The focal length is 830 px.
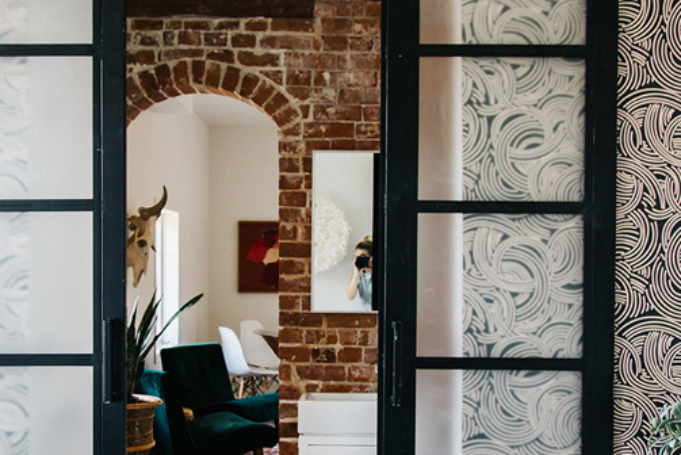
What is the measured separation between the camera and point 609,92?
8.56 ft

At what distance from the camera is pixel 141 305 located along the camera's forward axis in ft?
18.6

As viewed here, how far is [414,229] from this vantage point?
2568 mm

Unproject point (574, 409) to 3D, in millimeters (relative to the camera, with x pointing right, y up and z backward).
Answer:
(716, -561, -2598)

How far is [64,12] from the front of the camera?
8.29 ft

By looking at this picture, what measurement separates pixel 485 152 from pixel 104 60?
47.3 inches

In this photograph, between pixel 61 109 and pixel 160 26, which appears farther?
pixel 160 26

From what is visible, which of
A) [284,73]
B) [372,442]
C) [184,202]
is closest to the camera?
[372,442]

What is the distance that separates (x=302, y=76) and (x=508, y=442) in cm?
203

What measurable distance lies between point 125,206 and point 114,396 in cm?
58

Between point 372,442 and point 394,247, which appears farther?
point 372,442

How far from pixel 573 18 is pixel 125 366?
5.70 ft

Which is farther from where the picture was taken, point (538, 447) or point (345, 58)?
point (345, 58)

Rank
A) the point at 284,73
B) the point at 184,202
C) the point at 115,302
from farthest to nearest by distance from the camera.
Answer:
the point at 184,202 → the point at 284,73 → the point at 115,302

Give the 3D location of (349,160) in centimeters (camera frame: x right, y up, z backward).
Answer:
(4, 31, -390)

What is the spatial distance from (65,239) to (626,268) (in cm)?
173

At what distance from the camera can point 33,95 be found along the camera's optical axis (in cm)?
252

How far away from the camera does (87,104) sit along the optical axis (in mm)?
2516

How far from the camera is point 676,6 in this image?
2.65m

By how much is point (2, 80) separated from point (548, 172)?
171cm

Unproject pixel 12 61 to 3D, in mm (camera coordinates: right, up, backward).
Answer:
(-1012, 512, -2515)

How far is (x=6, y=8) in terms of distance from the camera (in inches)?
99.2

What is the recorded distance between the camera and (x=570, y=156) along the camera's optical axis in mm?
2628
